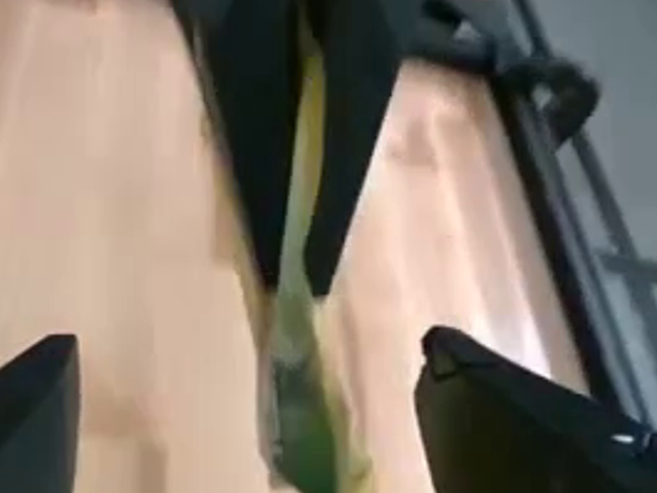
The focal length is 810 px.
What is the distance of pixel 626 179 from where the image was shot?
2275mm

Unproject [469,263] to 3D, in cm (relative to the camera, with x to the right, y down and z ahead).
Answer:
(7.6, 1.0, 47.1)

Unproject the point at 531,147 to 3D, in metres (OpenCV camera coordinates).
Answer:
(0.126, -0.064, 0.543)

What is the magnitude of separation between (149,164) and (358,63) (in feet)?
1.039

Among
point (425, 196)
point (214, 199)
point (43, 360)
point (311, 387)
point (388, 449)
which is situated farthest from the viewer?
point (425, 196)

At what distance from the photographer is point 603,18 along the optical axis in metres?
2.805

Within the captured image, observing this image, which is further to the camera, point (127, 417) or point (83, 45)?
point (83, 45)

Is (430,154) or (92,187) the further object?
(430,154)

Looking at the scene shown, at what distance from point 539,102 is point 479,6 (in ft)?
0.296

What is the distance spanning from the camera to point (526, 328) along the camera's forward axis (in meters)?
0.459

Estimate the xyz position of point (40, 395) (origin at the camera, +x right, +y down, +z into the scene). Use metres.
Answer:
(-0.030, 0.016, 0.082)

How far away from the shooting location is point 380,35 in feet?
0.355

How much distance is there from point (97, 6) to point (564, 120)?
0.326 meters

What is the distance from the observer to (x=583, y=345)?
463 millimetres

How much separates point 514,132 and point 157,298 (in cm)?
29.6

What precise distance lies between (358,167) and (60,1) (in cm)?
40.1

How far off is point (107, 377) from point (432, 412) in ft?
0.817

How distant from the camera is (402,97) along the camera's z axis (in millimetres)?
540

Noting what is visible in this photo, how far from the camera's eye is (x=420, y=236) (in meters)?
0.467

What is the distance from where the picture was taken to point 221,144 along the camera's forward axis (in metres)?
0.111

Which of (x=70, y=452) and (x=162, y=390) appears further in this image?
(x=162, y=390)

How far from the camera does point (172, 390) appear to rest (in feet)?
1.110

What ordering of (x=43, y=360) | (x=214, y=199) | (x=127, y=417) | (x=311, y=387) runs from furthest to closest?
(x=214, y=199) > (x=127, y=417) > (x=311, y=387) > (x=43, y=360)
